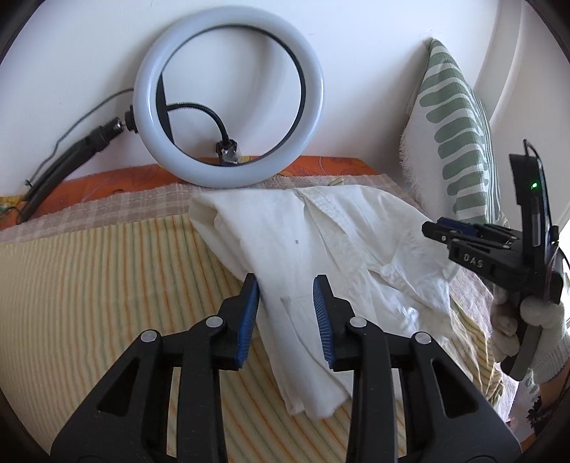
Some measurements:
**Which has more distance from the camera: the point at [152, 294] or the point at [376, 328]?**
Checking the point at [376, 328] against the point at [152, 294], the farther from the camera turns out to be the point at [152, 294].

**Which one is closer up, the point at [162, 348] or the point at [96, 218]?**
Comparing the point at [162, 348] and the point at [96, 218], the smaller distance from the camera belongs to the point at [162, 348].

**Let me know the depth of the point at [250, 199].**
The range from the camera to the point at [250, 199] is 193 millimetres.

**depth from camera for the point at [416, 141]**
In this image, the depth of the point at [416, 141] is roughly 418 millimetres.

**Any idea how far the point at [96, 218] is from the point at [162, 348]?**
The point at [96, 218] and the point at [162, 348] are 215 millimetres apart.

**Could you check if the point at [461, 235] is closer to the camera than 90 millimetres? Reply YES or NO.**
NO.

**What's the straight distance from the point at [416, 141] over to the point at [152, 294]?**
Measured in 3D, the distance from the point at [416, 141] to the point at [152, 294] is 555 millimetres.

